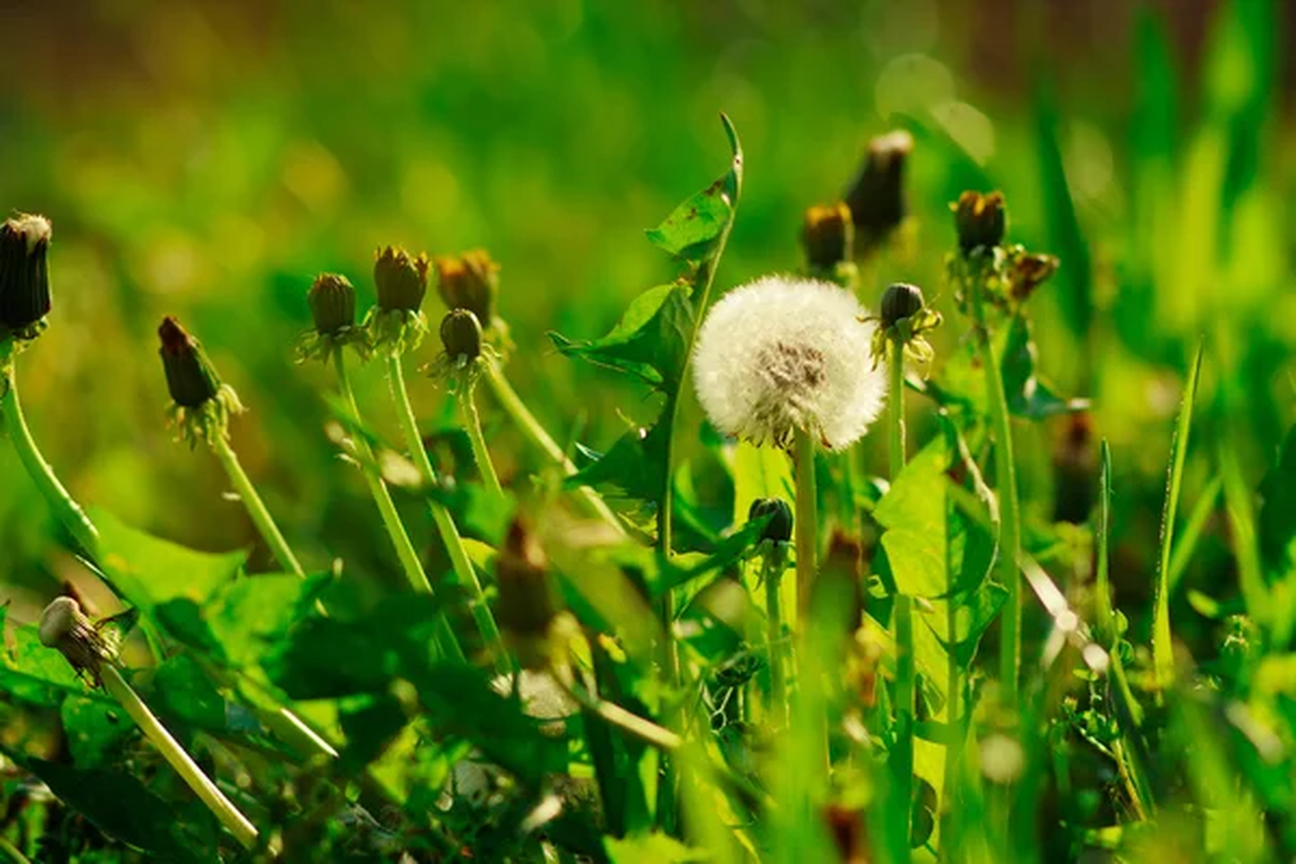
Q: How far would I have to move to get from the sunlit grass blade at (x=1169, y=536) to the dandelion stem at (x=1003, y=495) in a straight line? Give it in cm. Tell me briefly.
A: 4cm or so.
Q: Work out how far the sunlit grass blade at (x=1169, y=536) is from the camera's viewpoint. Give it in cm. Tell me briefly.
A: Roughly 60cm.
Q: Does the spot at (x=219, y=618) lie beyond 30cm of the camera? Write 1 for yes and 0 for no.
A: 1
